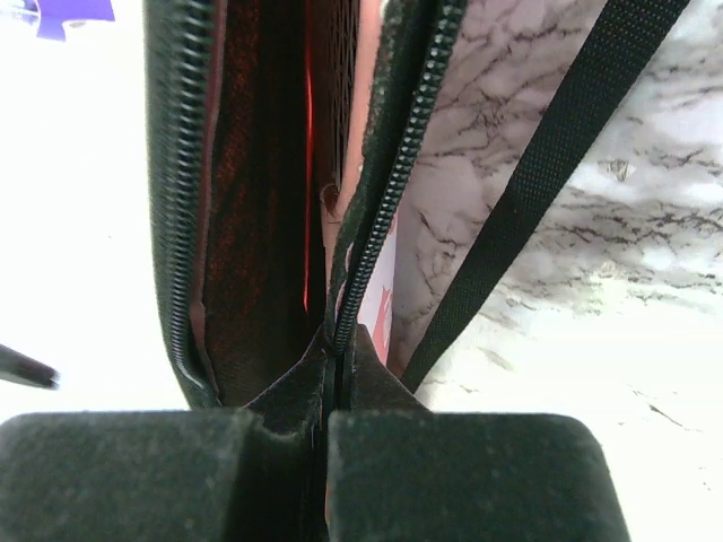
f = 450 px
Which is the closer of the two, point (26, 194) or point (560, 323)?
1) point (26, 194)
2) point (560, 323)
2) point (560, 323)
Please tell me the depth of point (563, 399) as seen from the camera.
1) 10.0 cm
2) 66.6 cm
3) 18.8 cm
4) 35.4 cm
3) 18.8 cm
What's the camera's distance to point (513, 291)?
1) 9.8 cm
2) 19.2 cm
2) 19.2 cm
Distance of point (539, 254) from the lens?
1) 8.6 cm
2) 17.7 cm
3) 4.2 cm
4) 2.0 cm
2) 17.7 cm
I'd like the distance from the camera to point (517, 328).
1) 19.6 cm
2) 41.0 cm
1) 19.6 cm
